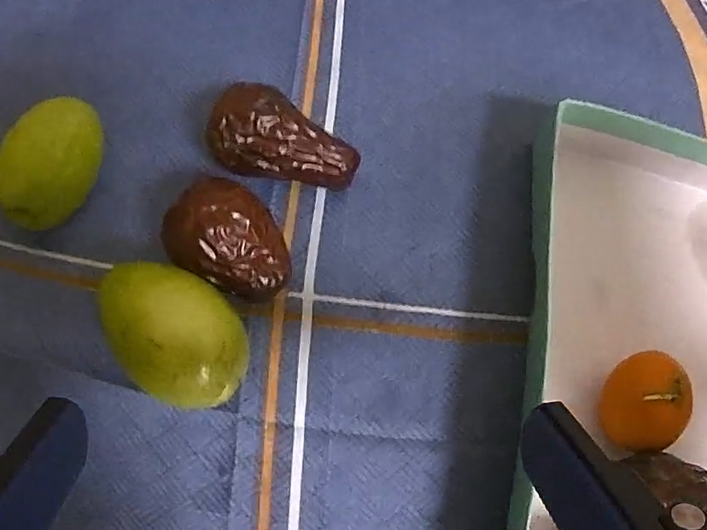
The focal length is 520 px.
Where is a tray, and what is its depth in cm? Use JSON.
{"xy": [673, 242], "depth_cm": 18.3}
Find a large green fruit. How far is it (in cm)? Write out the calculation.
Pixel: (174, 334)
Opposite edges: (142, 388), (197, 278)
Apparent size = sqrt((197 - 142)^2 + (388 - 278)^2) = 123 px
True size ≈ 3.6 cm
Depth = focal length * true size / apparent size = 520 * 3.6 / 123 = 15.2 cm
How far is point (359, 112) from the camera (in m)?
0.201
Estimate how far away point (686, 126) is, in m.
0.200
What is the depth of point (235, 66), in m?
0.209
